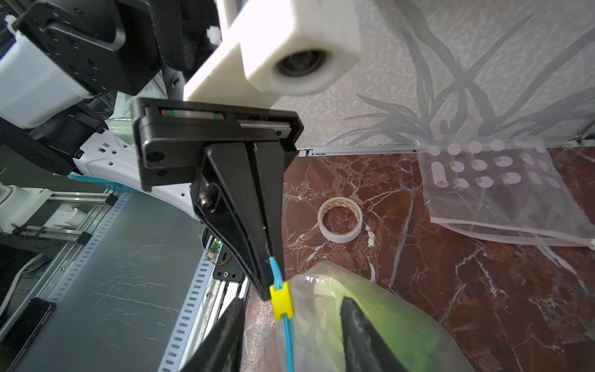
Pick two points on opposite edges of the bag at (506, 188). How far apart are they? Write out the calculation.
Real span ≈ 20.7 cm
Edge pixels: (503, 242), (509, 139)
Apparent span = √((509 - 503)² + (242 - 139)²) = 103 px
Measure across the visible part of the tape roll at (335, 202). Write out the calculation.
Real span ≈ 9.6 cm
Edge pixels: (340, 197), (340, 242)
Apparent span = 242 - 197 = 45 px
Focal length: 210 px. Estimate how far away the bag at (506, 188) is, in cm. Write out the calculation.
Distance from the camera = focal length · real span / apparent span = 210 · 20.7 / 103 = 42.2 cm
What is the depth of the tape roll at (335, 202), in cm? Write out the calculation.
Distance from the camera = focal length · real span / apparent span = 210 · 9.6 / 45 = 44.8 cm
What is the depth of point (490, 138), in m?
0.447
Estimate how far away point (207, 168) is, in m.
0.112
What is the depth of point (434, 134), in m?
0.567
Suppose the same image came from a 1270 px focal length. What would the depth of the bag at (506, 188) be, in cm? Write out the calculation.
Distance from the camera = focal length · real span / apparent span = 1270 · 20.7 / 103 = 255.2 cm
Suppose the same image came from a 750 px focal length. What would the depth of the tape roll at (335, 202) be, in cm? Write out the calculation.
Distance from the camera = focal length · real span / apparent span = 750 · 9.6 / 45 = 160.0 cm
